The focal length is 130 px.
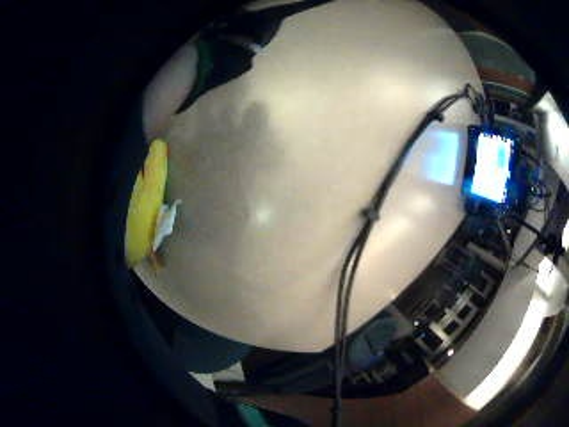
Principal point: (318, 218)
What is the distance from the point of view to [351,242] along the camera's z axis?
0.361ft

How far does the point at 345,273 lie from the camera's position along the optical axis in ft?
0.40

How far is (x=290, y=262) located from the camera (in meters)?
0.10

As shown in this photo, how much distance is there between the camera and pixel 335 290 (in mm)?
131

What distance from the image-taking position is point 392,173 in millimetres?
94
